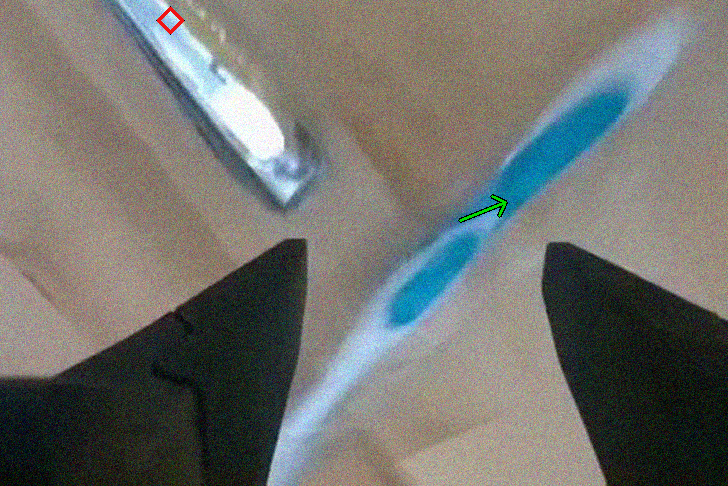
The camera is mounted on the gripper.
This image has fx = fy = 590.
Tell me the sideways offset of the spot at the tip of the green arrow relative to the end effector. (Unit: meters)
0.017 m right

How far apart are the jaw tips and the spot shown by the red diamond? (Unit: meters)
about 0.070 m

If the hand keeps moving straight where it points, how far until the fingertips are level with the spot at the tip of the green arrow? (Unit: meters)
about 0.023 m

